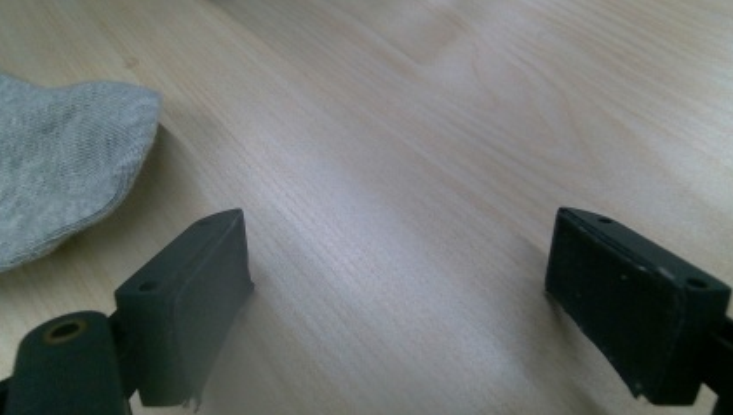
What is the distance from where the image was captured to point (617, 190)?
0.115m

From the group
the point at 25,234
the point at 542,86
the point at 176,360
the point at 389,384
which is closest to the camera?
the point at 176,360

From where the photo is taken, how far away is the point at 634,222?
11.0 centimetres

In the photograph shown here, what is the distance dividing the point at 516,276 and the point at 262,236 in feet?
0.236

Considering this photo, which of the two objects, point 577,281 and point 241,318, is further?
point 241,318

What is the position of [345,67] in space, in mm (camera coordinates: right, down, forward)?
(-8, -53, 142)

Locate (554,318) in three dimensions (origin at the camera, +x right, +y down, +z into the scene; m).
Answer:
(0.048, 0.029, 0.097)

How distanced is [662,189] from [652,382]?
76mm

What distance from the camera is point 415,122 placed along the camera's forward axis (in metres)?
0.129

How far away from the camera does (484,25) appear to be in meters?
0.152

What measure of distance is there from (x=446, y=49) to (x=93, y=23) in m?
0.148

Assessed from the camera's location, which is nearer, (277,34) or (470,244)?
(470,244)

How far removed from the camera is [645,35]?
0.486ft

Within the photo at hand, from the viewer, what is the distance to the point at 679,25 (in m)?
0.150

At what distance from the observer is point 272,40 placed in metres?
0.150

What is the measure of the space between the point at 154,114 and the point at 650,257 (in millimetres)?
133

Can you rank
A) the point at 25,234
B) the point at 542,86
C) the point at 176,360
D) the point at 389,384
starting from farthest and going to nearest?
the point at 542,86, the point at 25,234, the point at 389,384, the point at 176,360

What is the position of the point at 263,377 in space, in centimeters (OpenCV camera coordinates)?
(-2.5, 4.1, 9.2)

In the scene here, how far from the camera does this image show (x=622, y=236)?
7.2 centimetres

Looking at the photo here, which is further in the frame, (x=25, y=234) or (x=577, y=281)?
(x=25, y=234)

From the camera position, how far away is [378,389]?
3.55 inches

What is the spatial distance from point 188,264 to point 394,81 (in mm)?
101
